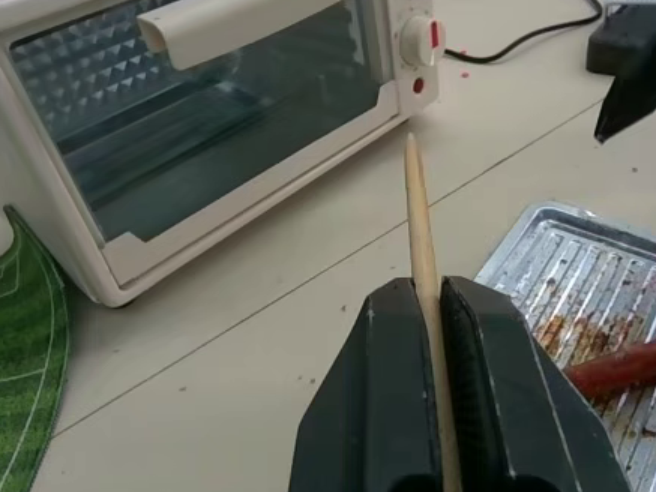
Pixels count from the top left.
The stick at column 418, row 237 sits 11.9 centimeters from the camera.
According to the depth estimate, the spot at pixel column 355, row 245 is 39.8 centimeters from the camera.
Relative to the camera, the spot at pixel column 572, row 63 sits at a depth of 57.6 centimeters.
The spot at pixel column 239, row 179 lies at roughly 38.3 centimeters from the camera.
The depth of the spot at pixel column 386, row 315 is 7.8 centimeters.
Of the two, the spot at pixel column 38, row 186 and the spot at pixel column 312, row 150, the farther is the spot at pixel column 312, row 150.
